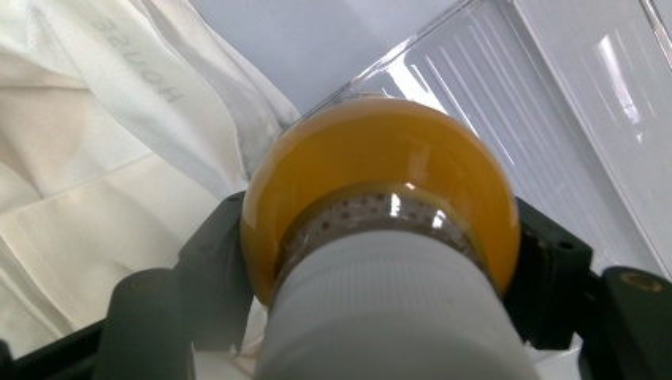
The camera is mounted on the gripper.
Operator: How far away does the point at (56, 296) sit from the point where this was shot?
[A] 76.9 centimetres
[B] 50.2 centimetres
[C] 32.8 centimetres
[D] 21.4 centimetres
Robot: D
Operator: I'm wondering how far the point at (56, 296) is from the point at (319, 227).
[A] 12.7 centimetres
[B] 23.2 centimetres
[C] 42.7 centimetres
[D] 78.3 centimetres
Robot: B
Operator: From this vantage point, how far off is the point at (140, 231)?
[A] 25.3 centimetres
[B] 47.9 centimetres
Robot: A
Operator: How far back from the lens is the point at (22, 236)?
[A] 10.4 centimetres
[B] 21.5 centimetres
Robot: B
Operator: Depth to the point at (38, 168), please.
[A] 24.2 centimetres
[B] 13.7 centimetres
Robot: A
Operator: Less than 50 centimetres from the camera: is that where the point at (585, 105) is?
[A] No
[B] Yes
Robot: B
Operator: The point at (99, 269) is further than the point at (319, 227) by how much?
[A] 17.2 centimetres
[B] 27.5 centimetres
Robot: A
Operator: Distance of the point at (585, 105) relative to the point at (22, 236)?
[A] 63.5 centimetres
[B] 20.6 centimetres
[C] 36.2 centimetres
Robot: C
